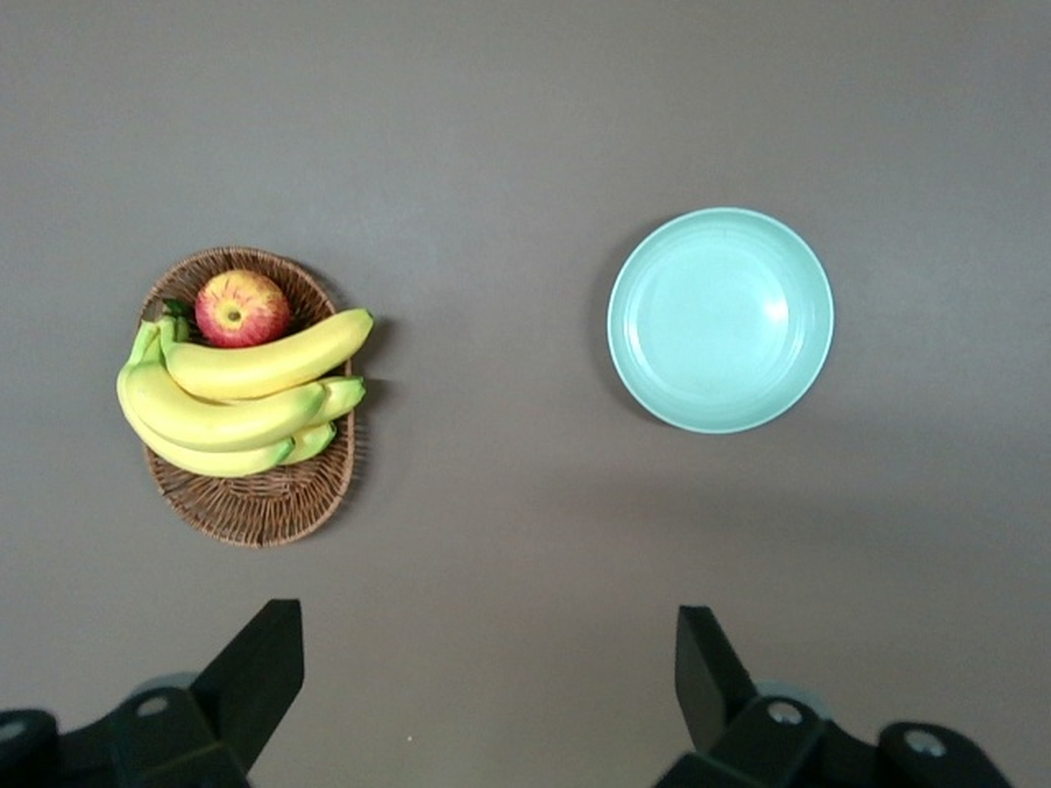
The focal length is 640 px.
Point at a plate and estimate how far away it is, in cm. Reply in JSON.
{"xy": [721, 320], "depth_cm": 58.2}
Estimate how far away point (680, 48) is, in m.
0.56
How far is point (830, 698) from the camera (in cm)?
63.3
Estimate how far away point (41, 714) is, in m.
0.10
